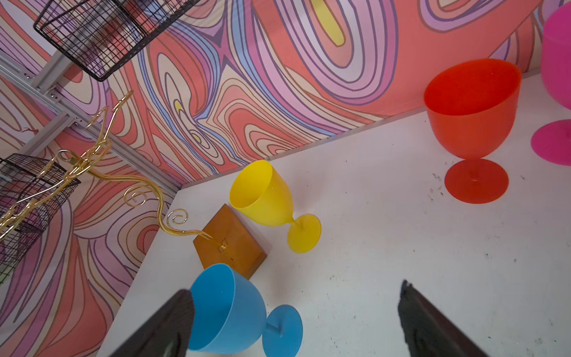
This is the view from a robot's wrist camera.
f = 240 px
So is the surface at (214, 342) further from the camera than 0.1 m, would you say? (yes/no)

yes

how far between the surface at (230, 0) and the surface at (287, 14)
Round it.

approximately 0.11 m

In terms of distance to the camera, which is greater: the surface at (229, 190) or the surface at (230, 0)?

the surface at (229, 190)

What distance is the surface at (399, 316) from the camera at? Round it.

approximately 0.10 m

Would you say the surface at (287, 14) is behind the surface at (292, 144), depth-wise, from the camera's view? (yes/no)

no

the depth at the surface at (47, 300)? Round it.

approximately 0.62 m

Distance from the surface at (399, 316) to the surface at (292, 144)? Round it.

approximately 0.59 m

